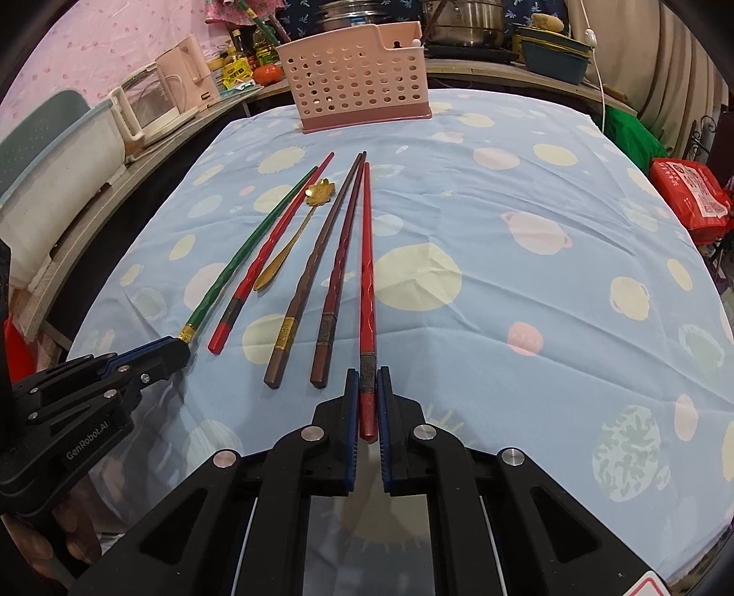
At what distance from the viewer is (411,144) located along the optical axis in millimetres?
263

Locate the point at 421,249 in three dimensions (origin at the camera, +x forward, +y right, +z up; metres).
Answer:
(0.174, 0.033, 0.037)

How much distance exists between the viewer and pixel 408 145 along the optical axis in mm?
264

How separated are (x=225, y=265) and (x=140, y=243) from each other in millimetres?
208

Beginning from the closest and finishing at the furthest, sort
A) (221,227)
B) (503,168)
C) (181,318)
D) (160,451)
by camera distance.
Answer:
(160,451)
(181,318)
(503,168)
(221,227)

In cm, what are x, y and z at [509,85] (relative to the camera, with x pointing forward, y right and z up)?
(50.7, 37.2, 58.9)

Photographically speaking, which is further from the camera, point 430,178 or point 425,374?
point 430,178

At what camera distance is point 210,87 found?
0.522 metres

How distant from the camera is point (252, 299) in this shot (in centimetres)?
17.6

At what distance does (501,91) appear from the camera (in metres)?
0.554

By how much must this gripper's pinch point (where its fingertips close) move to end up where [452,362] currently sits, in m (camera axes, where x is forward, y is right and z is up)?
(0.001, 0.038, 0.011)

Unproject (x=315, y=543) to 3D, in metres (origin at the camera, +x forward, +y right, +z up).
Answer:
(0.091, -0.023, -0.102)

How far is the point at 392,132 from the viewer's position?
0.956 feet

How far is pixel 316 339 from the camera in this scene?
0.147 metres

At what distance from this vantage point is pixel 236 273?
19.5 cm

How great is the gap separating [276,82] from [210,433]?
3.188 ft

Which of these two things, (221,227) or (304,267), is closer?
(304,267)

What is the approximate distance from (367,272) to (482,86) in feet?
2.483

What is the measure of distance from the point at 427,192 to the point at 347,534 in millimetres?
227

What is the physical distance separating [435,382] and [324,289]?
85mm

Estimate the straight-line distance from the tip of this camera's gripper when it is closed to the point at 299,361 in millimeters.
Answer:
41

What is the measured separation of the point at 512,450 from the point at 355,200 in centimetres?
20.4

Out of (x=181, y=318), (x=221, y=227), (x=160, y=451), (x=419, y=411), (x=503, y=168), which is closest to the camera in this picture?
(x=419, y=411)

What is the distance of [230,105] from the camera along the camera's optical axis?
49.3 centimetres

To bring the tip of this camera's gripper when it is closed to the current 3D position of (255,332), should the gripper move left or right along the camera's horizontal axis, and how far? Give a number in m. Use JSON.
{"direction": "left", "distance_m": 0.069}

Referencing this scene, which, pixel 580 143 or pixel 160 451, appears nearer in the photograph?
pixel 160 451

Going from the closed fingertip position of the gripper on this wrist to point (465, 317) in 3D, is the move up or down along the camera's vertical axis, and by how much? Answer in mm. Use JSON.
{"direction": "up", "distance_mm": 32}
